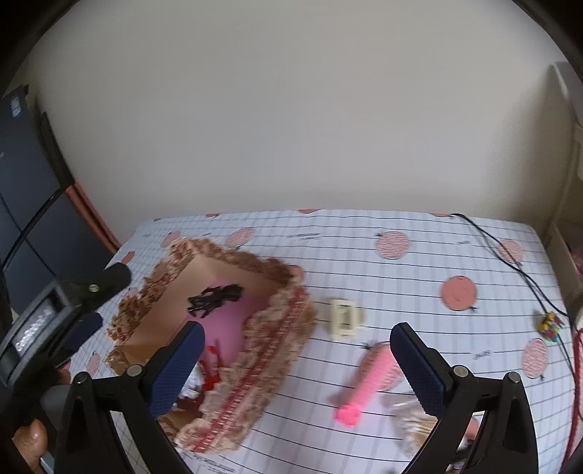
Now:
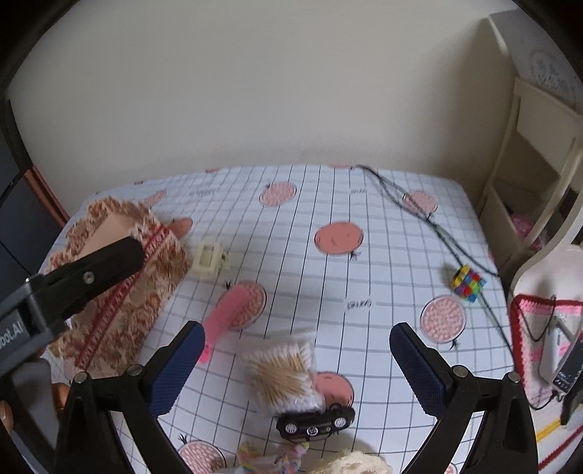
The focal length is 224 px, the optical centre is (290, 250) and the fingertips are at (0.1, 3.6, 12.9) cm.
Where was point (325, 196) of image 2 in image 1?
[436, 247]
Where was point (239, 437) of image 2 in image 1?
out of view
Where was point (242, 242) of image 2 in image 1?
[371, 299]
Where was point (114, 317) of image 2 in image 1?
[248, 395]
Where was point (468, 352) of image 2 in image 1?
[549, 383]
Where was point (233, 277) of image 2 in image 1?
[371, 337]
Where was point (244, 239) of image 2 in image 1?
[372, 295]
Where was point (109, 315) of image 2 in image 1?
[244, 393]
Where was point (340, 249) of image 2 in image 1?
[462, 304]
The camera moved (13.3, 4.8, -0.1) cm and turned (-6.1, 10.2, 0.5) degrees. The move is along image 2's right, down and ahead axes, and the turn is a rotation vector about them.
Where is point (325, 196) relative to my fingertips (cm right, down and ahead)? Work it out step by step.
In image 1: (436, 247)
Lens distortion: too large to triangulate
Estimated depth ≈ 35.3 cm
Right of the camera ≈ 5.7 cm
Down from the camera ≈ -8.8 cm
From the fingertips = (right, down, depth) − fingertips = (5.7, -8.8, 35.3) − (0.1, 3.6, 12.9) = (5.6, -12.4, 22.4) cm
Is that point where the fingertips would close? no
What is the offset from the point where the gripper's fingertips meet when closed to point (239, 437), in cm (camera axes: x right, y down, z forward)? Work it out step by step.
In image 1: out of view, so can't triangulate
Estimated depth ≈ 16.7 cm
Right of the camera ≈ -5.3 cm
Down from the camera ≈ 19.5 cm
From the fingertips = (right, down, depth) − fingertips = (-5.3, 19.5, 16.7) − (0.1, 3.6, 12.9) = (-5.4, 15.9, 3.8) cm
Is that point where the fingertips would close? no
